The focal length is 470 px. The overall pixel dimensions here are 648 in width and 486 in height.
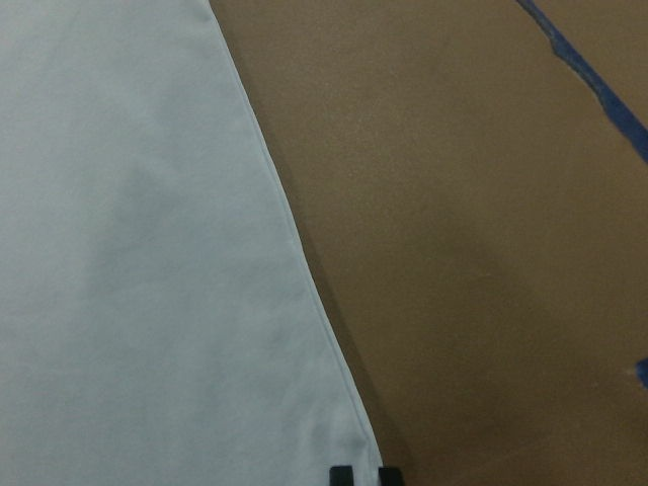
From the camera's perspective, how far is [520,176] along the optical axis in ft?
0.676

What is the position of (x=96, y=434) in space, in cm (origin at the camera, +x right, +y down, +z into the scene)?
(-9.2, 7.8, 18.8)

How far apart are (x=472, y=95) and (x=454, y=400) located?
14.2cm

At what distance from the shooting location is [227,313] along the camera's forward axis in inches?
7.89

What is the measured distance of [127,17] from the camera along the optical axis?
285 millimetres

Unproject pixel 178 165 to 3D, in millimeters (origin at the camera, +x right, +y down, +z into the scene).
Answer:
(-73, -38, 235)

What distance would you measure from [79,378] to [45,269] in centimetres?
5.8

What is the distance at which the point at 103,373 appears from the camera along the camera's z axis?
0.649 ft

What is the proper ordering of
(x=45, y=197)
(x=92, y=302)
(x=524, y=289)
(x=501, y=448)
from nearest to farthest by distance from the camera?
(x=501, y=448) → (x=524, y=289) → (x=92, y=302) → (x=45, y=197)

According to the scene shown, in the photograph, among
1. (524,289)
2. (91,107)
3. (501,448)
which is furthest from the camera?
(91,107)

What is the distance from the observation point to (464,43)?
0.240 m

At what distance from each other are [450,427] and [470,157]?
0.382 ft

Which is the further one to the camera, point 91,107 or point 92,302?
point 91,107

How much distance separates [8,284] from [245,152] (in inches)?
5.07

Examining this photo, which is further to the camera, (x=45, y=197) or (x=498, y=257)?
(x=45, y=197)

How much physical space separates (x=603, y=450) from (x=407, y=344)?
0.075m

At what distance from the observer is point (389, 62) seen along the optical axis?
0.794 ft

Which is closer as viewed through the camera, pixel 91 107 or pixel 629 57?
pixel 629 57

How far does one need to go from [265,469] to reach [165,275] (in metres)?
0.093

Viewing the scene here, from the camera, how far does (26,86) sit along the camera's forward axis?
0.273 metres

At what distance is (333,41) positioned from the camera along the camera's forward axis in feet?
0.832

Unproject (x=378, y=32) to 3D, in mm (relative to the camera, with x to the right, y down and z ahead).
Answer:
(28, -112, 251)

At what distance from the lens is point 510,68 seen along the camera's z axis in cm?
22.9
